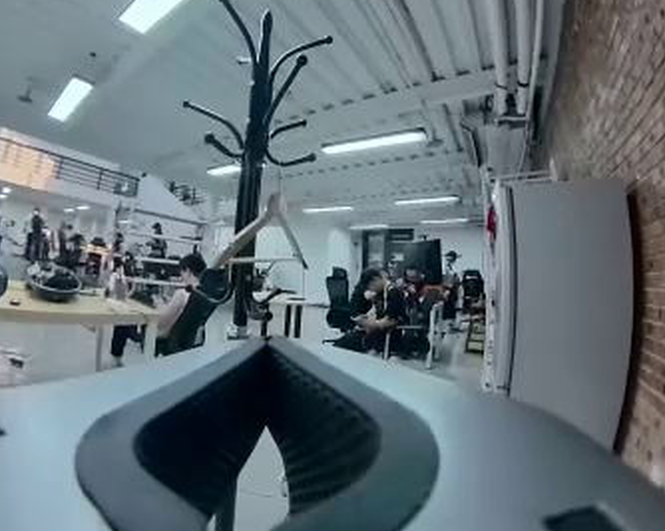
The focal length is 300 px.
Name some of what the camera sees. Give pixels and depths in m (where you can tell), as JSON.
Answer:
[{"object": "rack", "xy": [261, 128], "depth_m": 0.583}, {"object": "hanger", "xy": [249, 227]}]

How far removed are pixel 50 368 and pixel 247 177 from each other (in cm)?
279.6

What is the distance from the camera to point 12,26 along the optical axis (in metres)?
1.080

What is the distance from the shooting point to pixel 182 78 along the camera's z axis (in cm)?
233.4

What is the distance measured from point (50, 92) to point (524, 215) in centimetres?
439.5

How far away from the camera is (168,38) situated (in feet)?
5.037

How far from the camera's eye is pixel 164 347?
1.984m

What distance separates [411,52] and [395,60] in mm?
163

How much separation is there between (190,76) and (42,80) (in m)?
1.762

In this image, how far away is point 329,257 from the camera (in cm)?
467.2

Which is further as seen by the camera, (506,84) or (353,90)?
(353,90)

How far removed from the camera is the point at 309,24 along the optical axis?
1.791m

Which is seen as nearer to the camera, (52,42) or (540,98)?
(52,42)

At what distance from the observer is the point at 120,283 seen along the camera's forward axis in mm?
1779

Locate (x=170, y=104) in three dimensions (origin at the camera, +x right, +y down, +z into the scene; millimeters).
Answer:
(-1878, -1824, 2806)

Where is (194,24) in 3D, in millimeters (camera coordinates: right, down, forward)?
(-1026, -1821, 1645)

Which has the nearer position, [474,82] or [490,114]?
[474,82]

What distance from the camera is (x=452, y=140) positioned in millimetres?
3687
